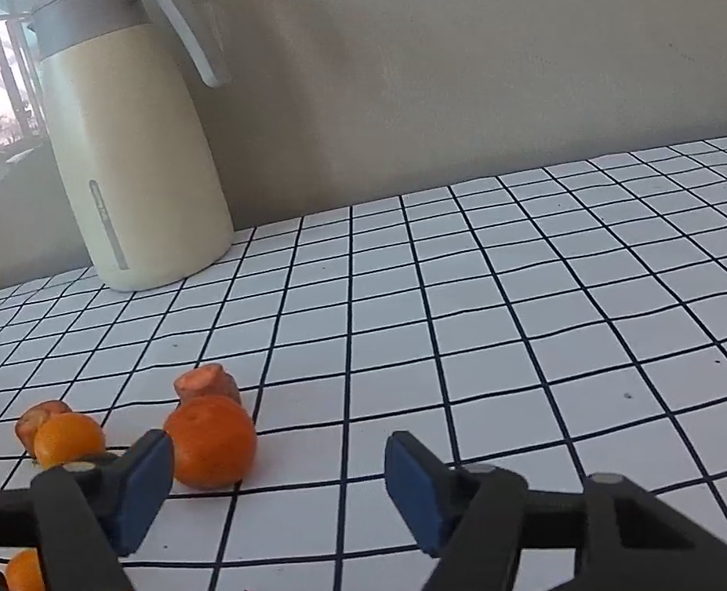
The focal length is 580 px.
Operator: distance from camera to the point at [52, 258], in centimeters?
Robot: 60 centimeters
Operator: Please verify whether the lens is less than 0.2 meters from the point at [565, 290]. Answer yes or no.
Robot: no
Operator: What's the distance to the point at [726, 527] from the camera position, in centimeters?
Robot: 16 centimeters
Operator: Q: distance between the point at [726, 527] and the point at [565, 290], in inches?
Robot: 7 inches
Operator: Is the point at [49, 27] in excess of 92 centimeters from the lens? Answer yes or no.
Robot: no
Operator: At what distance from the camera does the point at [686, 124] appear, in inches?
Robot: 21 inches
